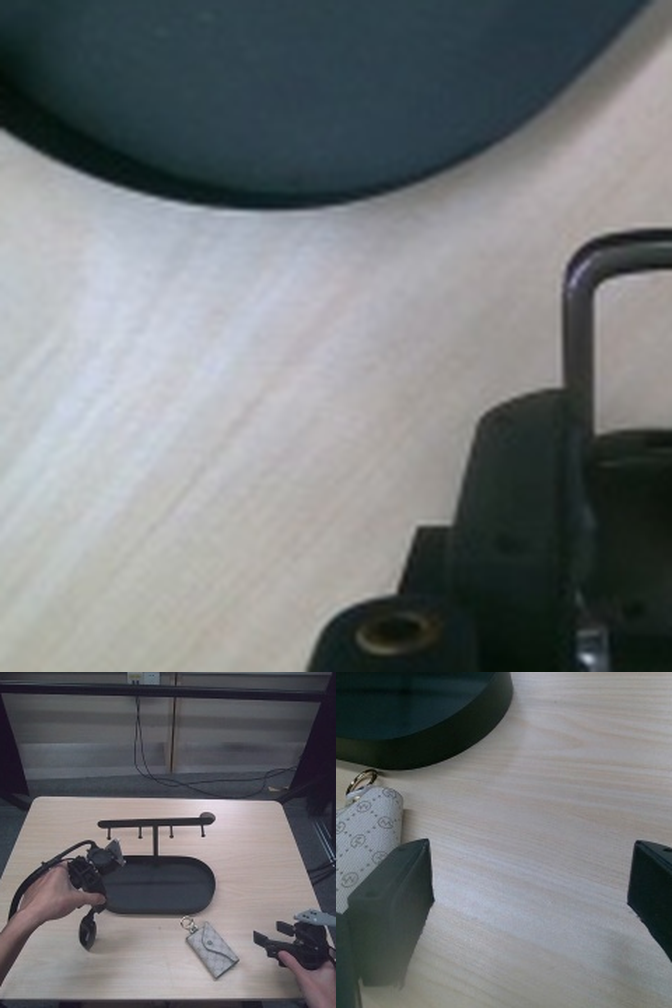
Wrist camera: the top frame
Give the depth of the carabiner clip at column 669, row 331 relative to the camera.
Somewhere near 19.8 centimeters.
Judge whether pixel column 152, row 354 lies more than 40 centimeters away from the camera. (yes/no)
no
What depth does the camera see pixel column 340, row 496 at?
It's 21.6 centimeters away.
